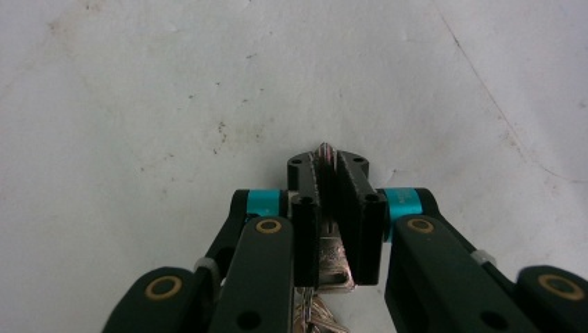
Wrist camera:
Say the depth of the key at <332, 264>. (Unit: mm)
93mm.
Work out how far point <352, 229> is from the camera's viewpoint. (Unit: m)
0.080m.
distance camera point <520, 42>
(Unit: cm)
10.8cm.
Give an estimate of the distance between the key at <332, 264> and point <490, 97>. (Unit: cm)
8.3cm.
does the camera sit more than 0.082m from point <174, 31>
Yes.
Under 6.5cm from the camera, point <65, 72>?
No.
